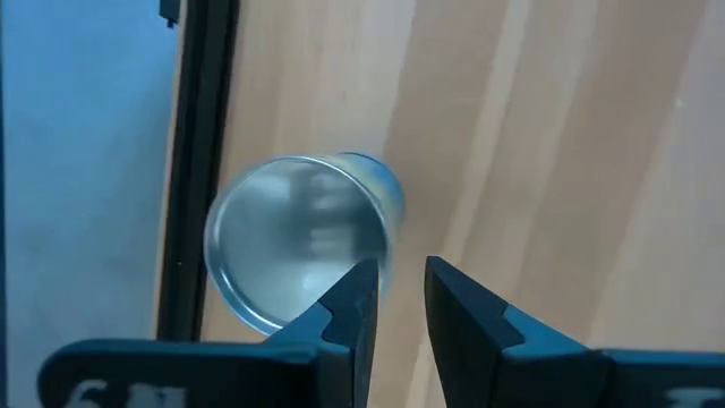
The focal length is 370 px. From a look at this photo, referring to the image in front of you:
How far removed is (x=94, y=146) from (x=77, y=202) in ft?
0.681

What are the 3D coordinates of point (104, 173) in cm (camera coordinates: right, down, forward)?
(-85.4, -11.2, 118.9)

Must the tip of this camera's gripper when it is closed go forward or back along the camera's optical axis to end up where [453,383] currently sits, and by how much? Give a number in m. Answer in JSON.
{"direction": "back", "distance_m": 0.030}

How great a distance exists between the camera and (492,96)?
0.199m

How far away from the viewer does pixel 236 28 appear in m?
0.211

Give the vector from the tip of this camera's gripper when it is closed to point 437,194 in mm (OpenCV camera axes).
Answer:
(32, -27, 103)

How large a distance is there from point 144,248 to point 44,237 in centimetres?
39.1

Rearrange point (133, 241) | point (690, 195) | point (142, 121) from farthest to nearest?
1. point (133, 241)
2. point (142, 121)
3. point (690, 195)

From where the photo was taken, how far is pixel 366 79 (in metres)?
0.207

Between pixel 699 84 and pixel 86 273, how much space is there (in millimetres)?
1607

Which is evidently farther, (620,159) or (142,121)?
(142,121)

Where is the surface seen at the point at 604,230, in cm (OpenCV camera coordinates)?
(13.3, 1.3, 20.3)

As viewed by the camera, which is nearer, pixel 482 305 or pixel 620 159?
pixel 482 305

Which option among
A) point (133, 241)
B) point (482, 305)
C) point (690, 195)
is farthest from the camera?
point (133, 241)

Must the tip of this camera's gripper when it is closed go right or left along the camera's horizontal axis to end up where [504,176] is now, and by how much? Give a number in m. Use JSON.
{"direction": "right", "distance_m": 0.068}

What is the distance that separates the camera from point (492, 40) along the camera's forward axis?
194mm

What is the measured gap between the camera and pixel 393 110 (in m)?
0.207

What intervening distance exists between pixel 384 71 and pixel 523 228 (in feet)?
0.389

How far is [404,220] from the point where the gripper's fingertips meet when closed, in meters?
0.108

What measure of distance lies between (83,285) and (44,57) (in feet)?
2.500

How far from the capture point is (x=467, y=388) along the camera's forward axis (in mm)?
72

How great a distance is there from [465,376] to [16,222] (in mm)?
1737

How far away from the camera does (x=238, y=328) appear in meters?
0.246

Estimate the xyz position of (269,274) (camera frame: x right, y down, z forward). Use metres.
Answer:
(-0.039, 0.027, 0.149)

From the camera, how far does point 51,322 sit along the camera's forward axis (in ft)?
4.373

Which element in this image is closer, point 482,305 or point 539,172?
point 482,305

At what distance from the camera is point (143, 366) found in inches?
1.40
